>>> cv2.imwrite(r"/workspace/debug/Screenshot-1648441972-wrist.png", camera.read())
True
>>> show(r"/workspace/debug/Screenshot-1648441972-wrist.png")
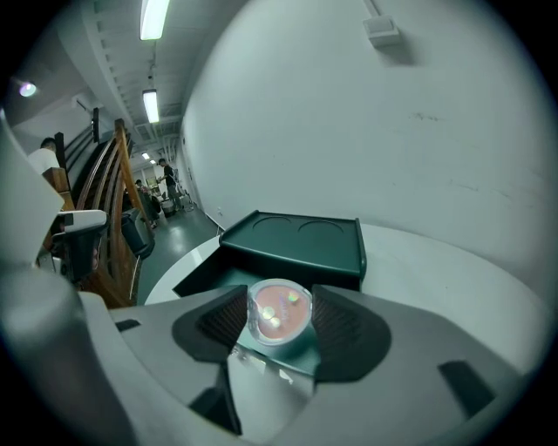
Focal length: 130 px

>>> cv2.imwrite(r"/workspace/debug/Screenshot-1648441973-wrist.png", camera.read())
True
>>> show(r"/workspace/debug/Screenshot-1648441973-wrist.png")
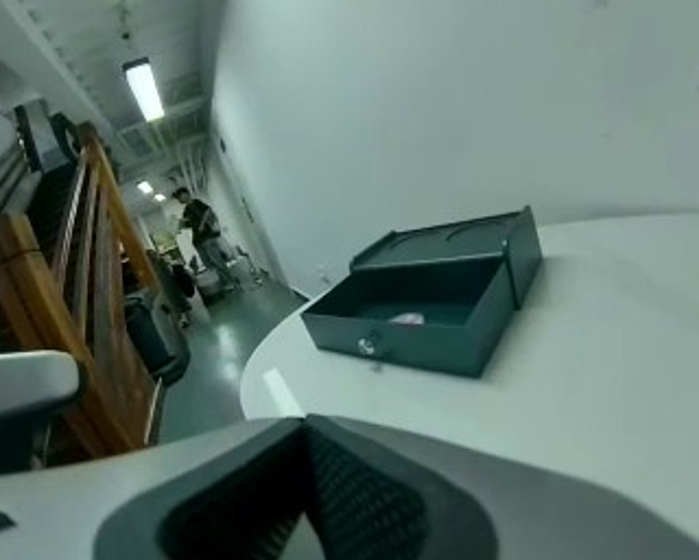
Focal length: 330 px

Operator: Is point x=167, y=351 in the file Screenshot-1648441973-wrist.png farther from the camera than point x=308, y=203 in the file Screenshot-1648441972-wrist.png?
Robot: yep
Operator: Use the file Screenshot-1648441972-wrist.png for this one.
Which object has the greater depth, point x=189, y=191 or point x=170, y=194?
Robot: point x=189, y=191
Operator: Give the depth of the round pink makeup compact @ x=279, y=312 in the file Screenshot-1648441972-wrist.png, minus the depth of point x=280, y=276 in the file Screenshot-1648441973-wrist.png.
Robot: -3516mm
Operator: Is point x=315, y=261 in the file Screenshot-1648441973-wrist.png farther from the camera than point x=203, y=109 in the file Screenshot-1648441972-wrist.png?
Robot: yep
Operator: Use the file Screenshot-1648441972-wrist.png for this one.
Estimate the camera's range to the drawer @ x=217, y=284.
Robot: around 219mm
